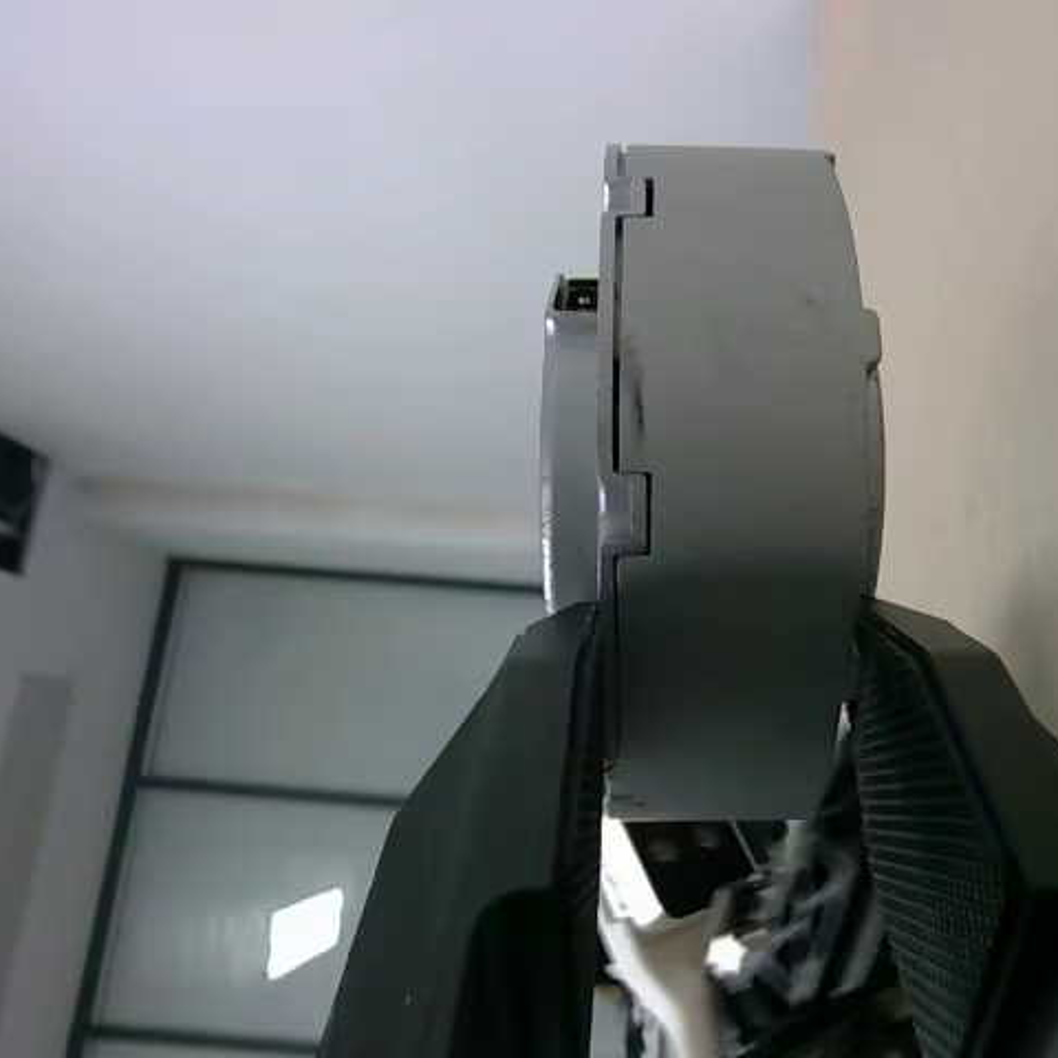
Measured across, the motor housing at [741, 441] comes to 0.037 meters.
In real life, the motor housing at [741, 441] is about 0.080 meters long.
